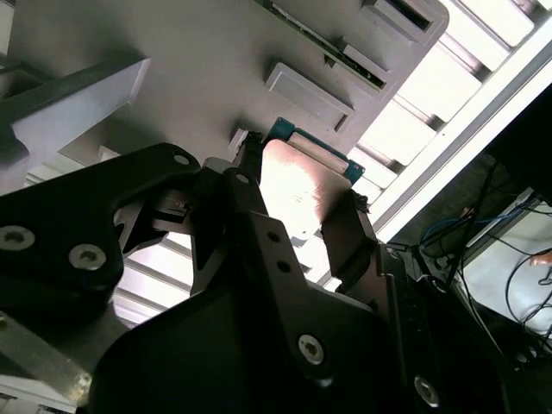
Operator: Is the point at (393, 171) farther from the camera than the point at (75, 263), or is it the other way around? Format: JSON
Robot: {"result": "point at (393, 171)"}
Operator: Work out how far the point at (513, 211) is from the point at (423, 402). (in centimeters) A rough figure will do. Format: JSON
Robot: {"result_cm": 111}
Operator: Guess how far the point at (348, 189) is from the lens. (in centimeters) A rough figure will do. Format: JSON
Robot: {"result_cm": 15}
